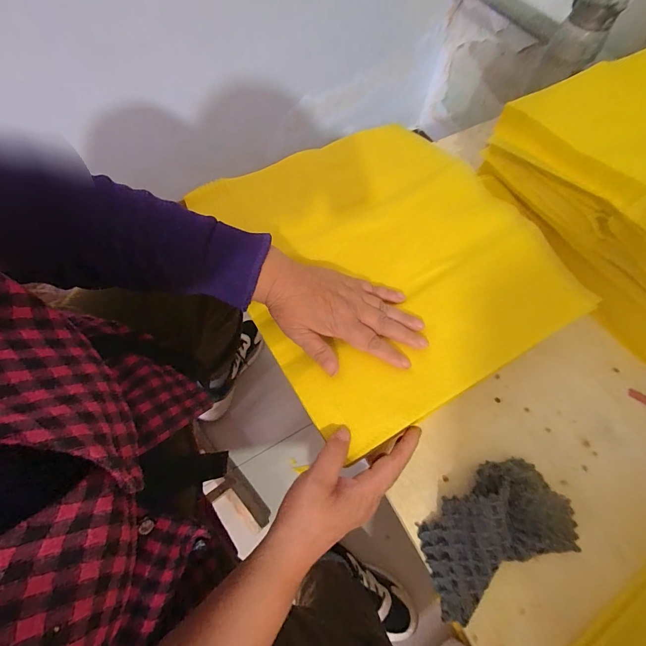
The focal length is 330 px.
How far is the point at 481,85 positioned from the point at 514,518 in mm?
944

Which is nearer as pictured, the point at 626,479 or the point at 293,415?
the point at 626,479

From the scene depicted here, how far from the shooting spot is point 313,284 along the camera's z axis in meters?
0.324

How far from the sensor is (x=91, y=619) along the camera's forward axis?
17.3 centimetres

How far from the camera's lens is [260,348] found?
0.806 m

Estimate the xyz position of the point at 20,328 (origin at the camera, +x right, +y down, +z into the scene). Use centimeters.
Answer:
(-19.2, 0.4, 21.2)

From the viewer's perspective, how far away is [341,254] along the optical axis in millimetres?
383

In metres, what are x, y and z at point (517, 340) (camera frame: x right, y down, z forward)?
(0.192, 0.017, 0.330)

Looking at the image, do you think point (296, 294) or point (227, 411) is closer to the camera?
point (296, 294)

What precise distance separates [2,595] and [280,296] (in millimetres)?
244

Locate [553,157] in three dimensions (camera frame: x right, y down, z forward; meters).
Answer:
(0.270, -0.195, 0.393)

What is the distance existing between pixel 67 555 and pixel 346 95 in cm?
97.7

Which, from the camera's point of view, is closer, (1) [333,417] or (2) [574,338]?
(1) [333,417]

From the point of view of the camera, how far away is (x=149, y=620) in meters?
0.251

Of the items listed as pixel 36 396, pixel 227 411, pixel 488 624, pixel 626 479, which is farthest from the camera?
pixel 227 411

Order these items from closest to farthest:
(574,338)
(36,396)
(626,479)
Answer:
1. (36,396)
2. (626,479)
3. (574,338)

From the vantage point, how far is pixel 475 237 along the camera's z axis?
0.377 meters

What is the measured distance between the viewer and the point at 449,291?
0.354 meters

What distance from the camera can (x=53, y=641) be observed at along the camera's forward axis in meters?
0.153

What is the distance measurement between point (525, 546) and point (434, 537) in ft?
0.267

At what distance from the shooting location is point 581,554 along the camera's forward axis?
0.312 metres

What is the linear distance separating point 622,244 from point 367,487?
15.50 inches

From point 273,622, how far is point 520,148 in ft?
1.784
